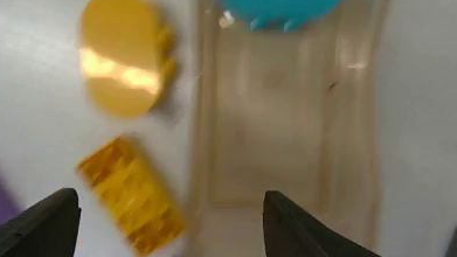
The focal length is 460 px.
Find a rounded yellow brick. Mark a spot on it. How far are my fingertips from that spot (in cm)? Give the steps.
Where the fingertips would meet: at (168, 200), depth ≈ 14.9 cm
Rounded yellow brick: at (120, 55), depth ≈ 22.2 cm
Forward = object depth − fingertip depth = 22.2 − 14.9 = 7.3 cm
Right of the fingertips ≈ -2.6 cm
Down from the fingertips ≈ -6.1 cm
Straight-line distance = √(forward² + right² + down²) = √(7.3² + (-2.6)² + (-6.1)²) = 9.9 cm
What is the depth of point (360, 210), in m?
0.249
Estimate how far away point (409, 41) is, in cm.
23.4
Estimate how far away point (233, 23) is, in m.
0.240
